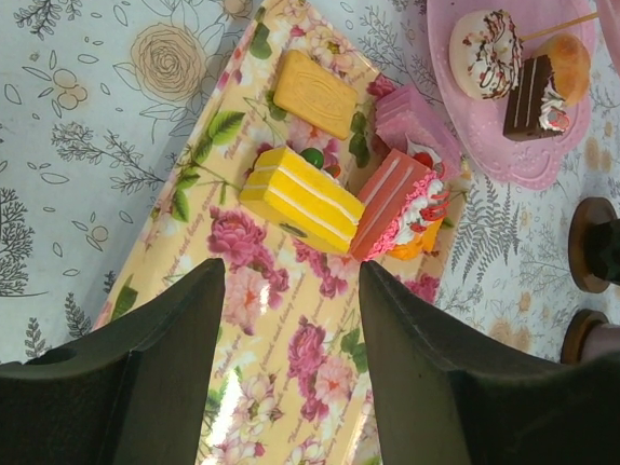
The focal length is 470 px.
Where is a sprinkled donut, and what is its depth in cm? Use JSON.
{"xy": [485, 52], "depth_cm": 33.5}
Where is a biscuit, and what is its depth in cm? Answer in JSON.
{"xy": [317, 93], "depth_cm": 27.6}
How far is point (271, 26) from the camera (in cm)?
26.7
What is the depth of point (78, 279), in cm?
21.2
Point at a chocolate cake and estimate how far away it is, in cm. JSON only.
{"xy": [530, 98], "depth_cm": 39.6}
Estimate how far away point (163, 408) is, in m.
0.083
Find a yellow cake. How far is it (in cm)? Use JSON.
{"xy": [301, 199], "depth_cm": 24.6}
